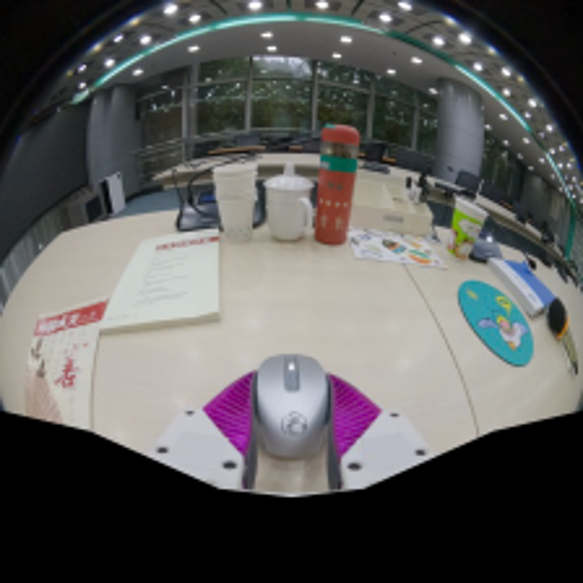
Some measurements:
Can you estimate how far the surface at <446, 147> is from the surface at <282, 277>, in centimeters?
442.9 centimeters
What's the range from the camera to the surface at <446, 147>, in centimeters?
267.2 centimeters
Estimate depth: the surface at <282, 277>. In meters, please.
0.337 meters
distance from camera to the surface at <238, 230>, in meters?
0.399 meters
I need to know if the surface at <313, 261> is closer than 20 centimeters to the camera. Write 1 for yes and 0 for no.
0
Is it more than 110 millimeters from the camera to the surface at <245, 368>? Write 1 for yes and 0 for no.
1
